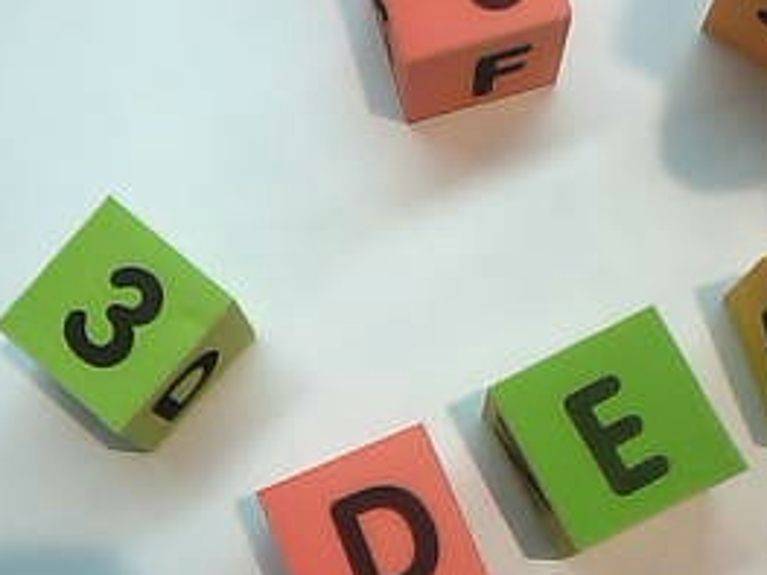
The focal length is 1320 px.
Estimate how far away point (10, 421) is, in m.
0.423
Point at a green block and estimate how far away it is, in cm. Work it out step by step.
Pixel: (610, 427)
Endpoints: (526, 475), (699, 386)
Apparent size = sqrt((699 - 526)**2 + (475 - 386)**2) = 195 px
Physical size ~ 5.2 cm
Distance = focal length * physical size / apparent size = 1320 * 5.2 / 195 = 35.2 cm
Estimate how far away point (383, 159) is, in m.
0.428
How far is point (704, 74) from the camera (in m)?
0.424
